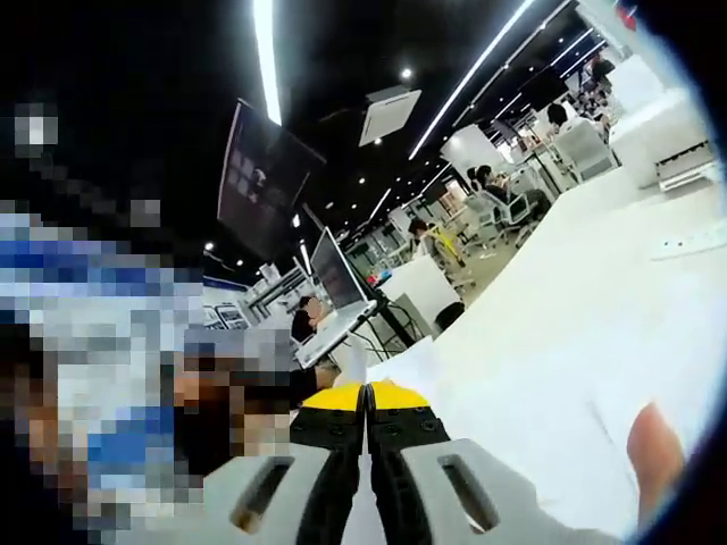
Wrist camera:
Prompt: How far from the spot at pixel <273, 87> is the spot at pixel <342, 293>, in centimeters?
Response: Around 178.0 cm.

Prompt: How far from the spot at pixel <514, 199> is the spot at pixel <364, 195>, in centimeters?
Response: Around 299.0 cm.

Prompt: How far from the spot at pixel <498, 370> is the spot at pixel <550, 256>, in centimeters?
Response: Around 33.9 cm.

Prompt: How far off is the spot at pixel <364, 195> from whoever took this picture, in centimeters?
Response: Around 463.9 cm.

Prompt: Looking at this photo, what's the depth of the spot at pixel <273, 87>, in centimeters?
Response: Around 135.3 cm.

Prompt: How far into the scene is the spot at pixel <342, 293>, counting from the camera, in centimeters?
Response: Around 78.0 cm.

